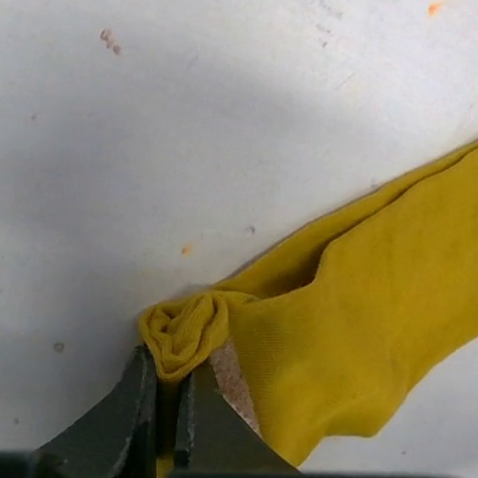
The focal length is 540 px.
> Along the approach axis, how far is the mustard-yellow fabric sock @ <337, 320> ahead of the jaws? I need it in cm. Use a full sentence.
The forward offset of the mustard-yellow fabric sock @ <337, 320> from the gripper's fingertips along the tool axis is 2.9 cm.
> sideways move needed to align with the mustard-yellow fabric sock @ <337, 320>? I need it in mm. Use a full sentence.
Taken left-right from the claw, the mustard-yellow fabric sock @ <337, 320> is located 52 mm to the right.
